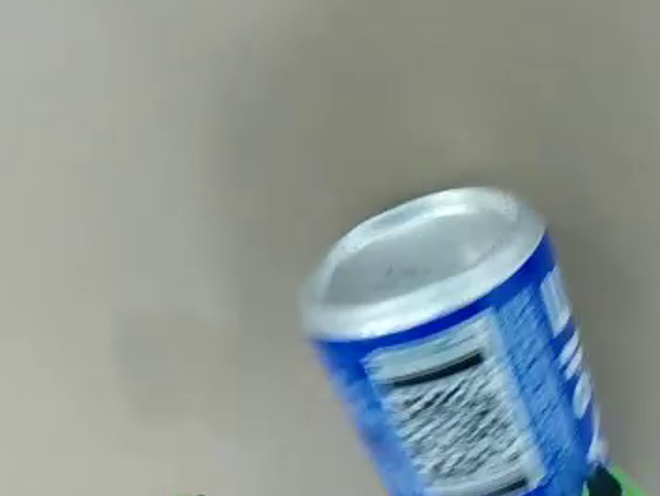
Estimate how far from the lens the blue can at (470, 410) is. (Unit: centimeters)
Looks like 11.6 cm.
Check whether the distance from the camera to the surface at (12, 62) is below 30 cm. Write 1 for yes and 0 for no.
1
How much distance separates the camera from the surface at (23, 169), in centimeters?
I'd say 16.3 cm.
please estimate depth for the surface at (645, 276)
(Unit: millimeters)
About 159 mm from the camera.
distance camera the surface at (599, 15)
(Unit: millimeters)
Close to 139 mm.
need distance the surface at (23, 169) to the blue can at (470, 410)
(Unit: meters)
Best guess: 0.125 m.
